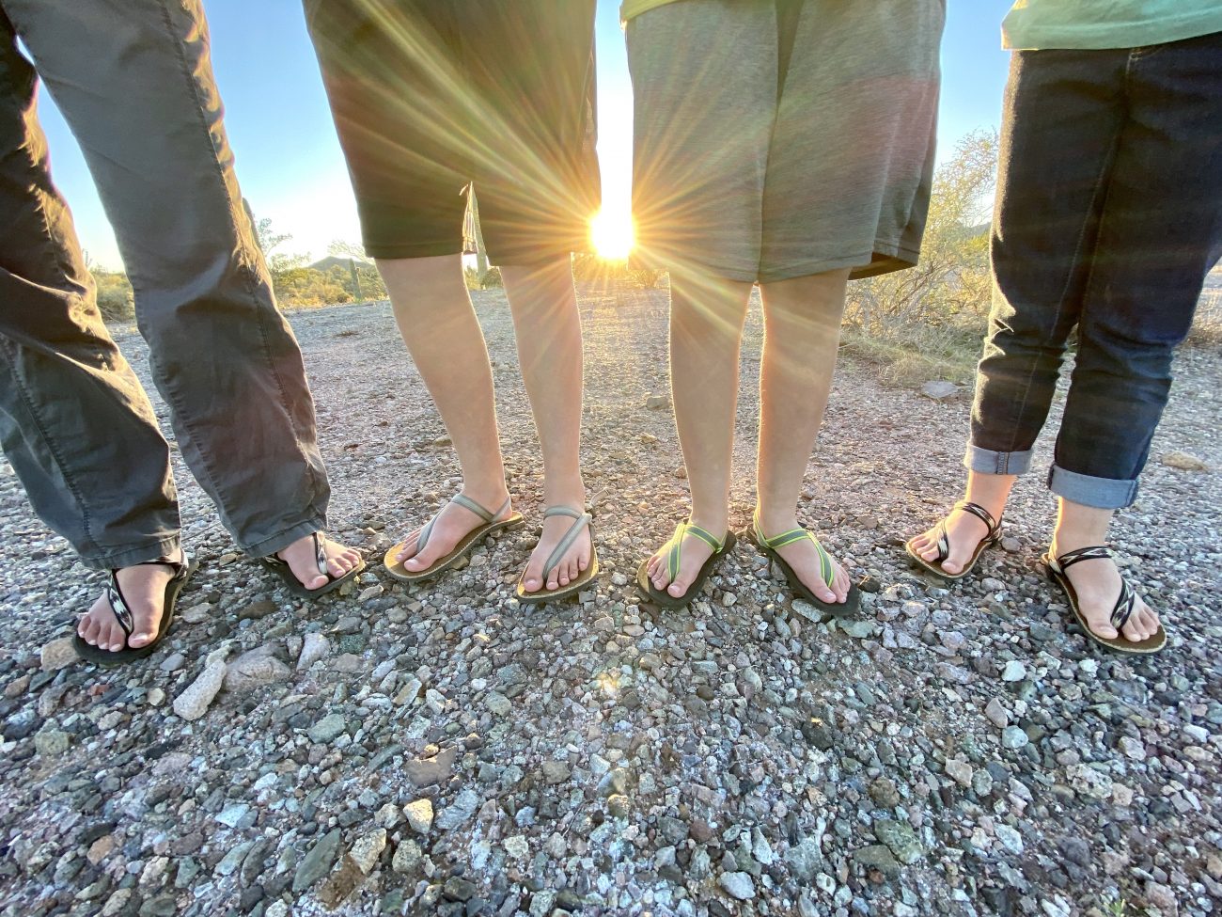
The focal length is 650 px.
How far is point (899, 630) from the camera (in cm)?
83.9
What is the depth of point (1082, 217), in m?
0.796
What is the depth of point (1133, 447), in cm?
80.9
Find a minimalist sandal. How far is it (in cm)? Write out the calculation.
Position in the image: (460, 546)
Edge pixels: (390, 574), (520, 513)
Apparent size = √((520 − 390)² + (574 − 513)²) = 144 px
Real size ≈ 21.3 cm
Depth = focal length × real size ÷ apparent size = 650 × 21.3 ÷ 144 = 96.1 cm
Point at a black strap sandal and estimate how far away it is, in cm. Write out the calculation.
Position in the image: (130, 619)
Edge pixels: (92, 661), (191, 561)
Apparent size = √((191 − 92)² + (661 − 561)²) = 141 px
Real size ≈ 17.9 cm
Depth = focal length × real size ÷ apparent size = 650 × 17.9 ÷ 141 = 82.5 cm
